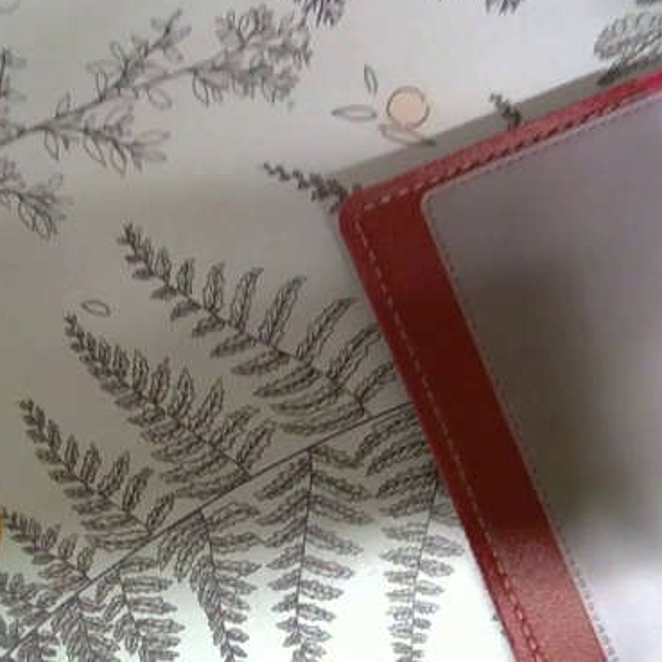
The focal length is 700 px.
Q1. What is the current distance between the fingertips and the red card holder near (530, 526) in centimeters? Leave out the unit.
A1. 5.1

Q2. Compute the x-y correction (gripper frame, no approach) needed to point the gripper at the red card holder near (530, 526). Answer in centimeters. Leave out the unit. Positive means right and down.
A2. 3.5, 3.1

